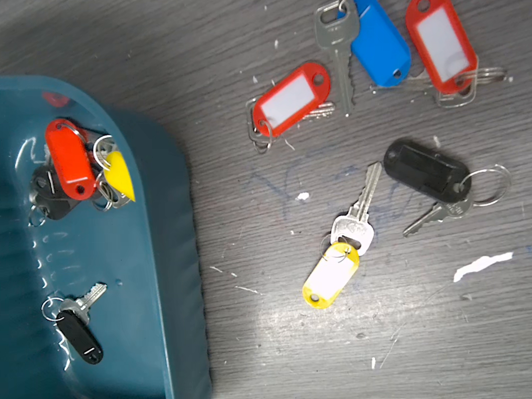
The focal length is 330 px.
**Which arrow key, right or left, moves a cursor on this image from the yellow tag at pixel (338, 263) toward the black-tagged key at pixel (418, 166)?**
right

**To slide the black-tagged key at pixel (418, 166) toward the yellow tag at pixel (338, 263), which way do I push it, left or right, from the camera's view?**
left

